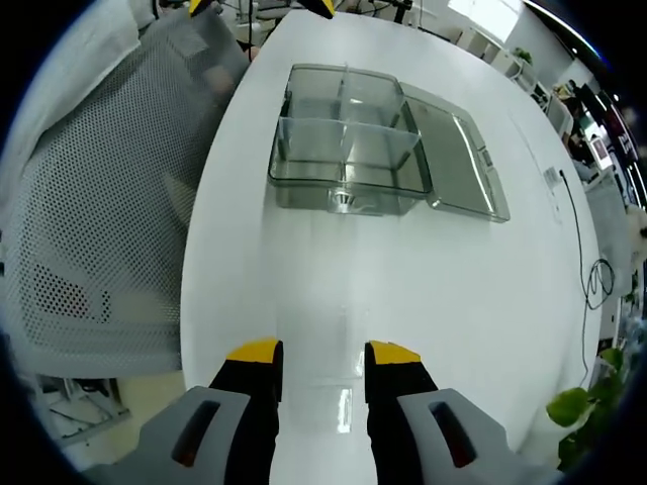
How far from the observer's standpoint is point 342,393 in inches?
5.53

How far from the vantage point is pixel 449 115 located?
0.657 feet

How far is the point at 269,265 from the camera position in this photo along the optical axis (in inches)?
6.38

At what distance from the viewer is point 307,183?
5.13 inches

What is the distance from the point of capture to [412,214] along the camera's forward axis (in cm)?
18.5

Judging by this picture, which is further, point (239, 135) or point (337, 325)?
point (239, 135)

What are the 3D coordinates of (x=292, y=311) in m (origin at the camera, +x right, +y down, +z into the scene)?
(-0.024, 0.049, 0.155)

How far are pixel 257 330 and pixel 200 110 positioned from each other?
261 millimetres

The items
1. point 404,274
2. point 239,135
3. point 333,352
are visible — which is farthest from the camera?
point 239,135

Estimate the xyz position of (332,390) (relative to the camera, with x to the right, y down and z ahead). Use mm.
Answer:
(6, 113, 141)

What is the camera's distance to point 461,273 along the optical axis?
17.5cm

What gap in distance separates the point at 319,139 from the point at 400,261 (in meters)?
0.12

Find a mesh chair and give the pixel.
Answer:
[101,222]

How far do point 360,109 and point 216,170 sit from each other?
175mm

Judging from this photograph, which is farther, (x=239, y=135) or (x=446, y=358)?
(x=239, y=135)

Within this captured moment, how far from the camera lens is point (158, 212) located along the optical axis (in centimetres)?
14.8

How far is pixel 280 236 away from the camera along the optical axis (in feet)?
0.55

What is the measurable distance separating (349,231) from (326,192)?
47 millimetres
